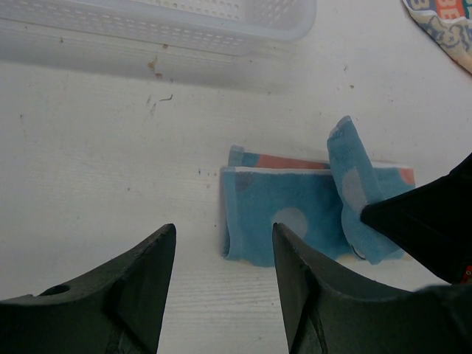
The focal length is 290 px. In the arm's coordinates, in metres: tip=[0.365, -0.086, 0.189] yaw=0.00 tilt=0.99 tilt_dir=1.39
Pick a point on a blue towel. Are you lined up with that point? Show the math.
Blue towel: pixel (363, 186)
Going straight down, the gripper lands at: (188, 221)
Offset right in the picture ≈ 0.130 m
Offset up in the picture ≈ 0.030 m
Picture right, in the arm's axes = (cos(yaw), sin(yaw)) = (cos(0.00), sin(0.00)) = (1.000, 0.000)
Picture up, in the arm's axes = (-sin(yaw), cos(yaw)) = (0.000, 1.000)
Move = offset right × picture right + offset up × picture up = 0.130 × (1.000, 0.000) + 0.030 × (0.000, 1.000) = (0.130, 0.030) m
Target = tip + move = (0.365, -0.086) + (0.130, 0.030) = (0.495, -0.056) m
Length of the move = √(0.130² + 0.030²) = 0.133 m
Lined up (within 0.02 m)? 0.133 ≥ 0.02, so no
